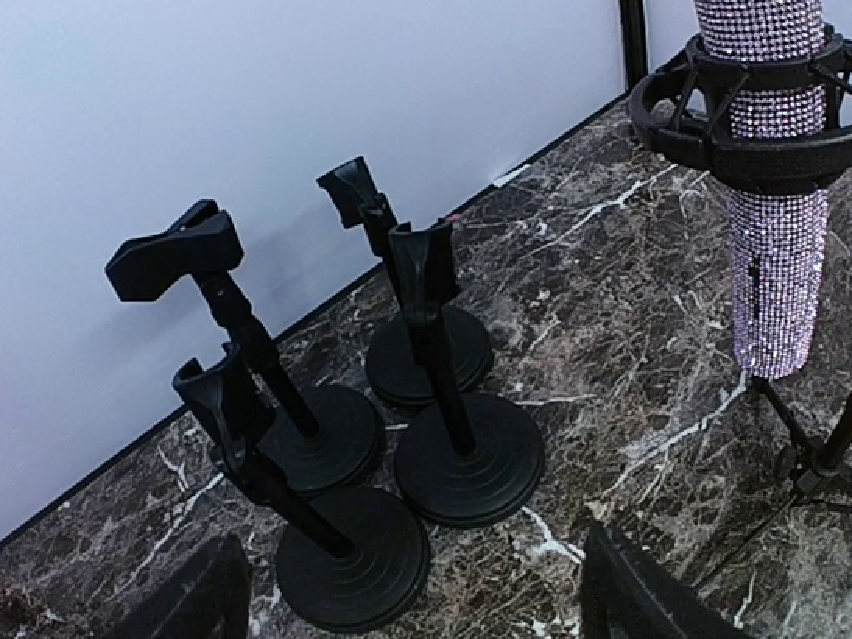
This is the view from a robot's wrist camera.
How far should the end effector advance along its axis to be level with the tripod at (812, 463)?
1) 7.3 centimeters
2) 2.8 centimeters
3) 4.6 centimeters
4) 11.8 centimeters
4
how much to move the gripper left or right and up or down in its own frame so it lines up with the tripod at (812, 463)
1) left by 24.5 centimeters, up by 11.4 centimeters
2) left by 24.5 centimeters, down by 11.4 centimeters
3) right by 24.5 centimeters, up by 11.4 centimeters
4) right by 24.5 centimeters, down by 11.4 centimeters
4
